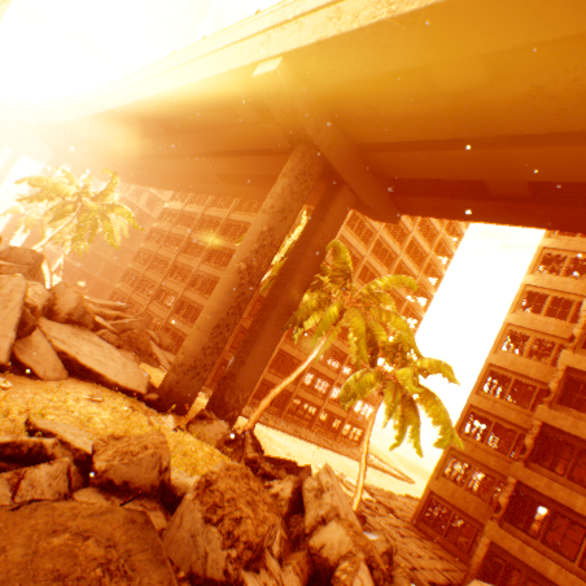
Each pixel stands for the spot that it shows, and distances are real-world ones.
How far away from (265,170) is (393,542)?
22.6m

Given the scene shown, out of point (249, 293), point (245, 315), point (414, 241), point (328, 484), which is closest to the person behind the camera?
point (328, 484)

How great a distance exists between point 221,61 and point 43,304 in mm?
14271

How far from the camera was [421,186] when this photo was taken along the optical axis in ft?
72.4

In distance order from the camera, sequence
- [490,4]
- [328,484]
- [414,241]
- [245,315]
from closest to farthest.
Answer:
[328,484] → [490,4] → [245,315] → [414,241]

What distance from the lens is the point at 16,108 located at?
53.9 meters

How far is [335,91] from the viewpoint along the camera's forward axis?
1894 centimetres

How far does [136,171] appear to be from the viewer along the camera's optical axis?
160 ft

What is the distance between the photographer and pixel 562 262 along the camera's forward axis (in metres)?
31.5

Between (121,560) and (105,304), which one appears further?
(105,304)

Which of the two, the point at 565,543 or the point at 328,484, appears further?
the point at 565,543

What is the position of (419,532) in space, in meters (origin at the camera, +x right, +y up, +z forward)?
(7.33, -14.12, 25.68)

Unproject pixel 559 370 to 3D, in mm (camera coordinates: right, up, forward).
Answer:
(12933, -3744, 21776)

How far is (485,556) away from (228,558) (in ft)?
65.4

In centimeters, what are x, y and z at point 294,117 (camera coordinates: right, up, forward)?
(1, 772, 1810)

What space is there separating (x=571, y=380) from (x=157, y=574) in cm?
2521

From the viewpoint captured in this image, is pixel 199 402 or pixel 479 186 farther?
pixel 199 402

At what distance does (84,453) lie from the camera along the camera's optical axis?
8056 mm

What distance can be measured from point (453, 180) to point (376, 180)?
3680 mm

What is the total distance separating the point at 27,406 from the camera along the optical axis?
10.2m

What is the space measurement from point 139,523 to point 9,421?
23.4ft

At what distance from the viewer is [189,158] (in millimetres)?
33185

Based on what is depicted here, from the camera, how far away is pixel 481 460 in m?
26.5
